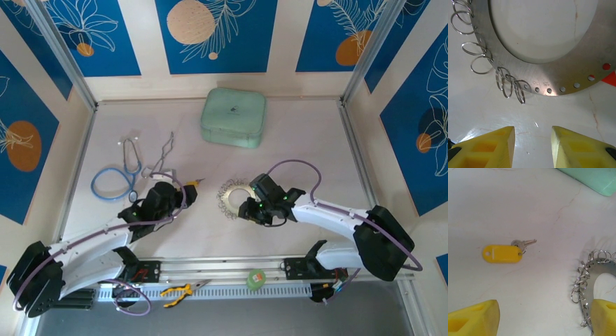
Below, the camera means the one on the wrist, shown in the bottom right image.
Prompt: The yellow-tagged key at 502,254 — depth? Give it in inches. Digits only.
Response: 7.7

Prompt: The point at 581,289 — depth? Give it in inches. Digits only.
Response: 9.2

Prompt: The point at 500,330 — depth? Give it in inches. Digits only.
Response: 6.7

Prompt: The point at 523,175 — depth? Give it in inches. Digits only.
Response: 10.4

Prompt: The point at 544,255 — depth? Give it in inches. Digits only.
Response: 8.9

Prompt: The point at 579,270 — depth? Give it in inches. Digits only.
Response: 9.7

